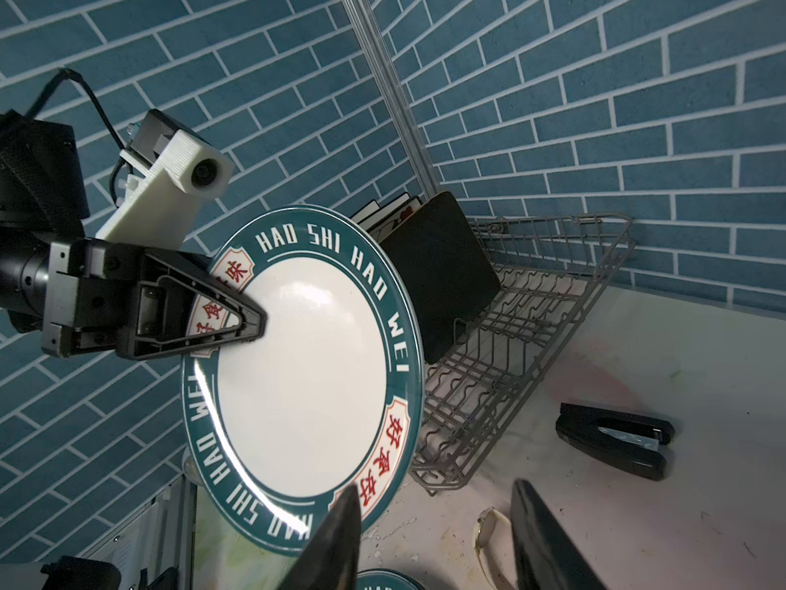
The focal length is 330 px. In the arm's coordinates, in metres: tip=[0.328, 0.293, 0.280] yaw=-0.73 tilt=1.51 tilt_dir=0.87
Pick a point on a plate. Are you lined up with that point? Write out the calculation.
Plate: pixel (309, 367)
Where the gripper would land, going straight down: below the image
Gap right in the image ≈ -0.084 m
Gap up in the image ≈ 0.098 m
Image right, in the arm's axes = (cos(yaw), sin(yaw)) = (cos(-0.73), sin(-0.73)) = (0.745, -0.667)
Image up, in the arm's axes = (-sin(yaw), cos(yaw)) = (0.667, 0.745)
Move = gap right × image right + gap up × image up = -0.084 × (0.745, -0.667) + 0.098 × (0.667, 0.745) = (0.003, 0.129) m
New position = tip + move = (0.328, 0.293) + (0.003, 0.129) = (0.331, 0.422) m
Length of the move = √(0.003² + 0.129²) = 0.129 m
Lined up (within 0.02 m)? 0.129 ≥ 0.02, so no
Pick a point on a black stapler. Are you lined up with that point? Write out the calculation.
Black stapler: pixel (615, 444)
Where the gripper would land, going straight down: below the image
Gap right in the image ≈ 0.094 m
Gap up in the image ≈ 0.162 m
Image right, in the arm's axes = (cos(yaw), sin(yaw)) = (cos(-0.73), sin(-0.73)) = (0.745, -0.667)
Image up, in the arm's axes = (-sin(yaw), cos(yaw)) = (0.667, 0.745)
Move = gap right × image right + gap up × image up = 0.094 × (0.745, -0.667) + 0.162 × (0.667, 0.745) = (0.178, 0.058) m
New position = tip + move = (0.328, 0.293) + (0.178, 0.058) = (0.506, 0.351) m
Length of the move = √(0.178² + 0.058²) = 0.187 m
Lined up (within 0.02 m)? 0.187 ≥ 0.02, so no
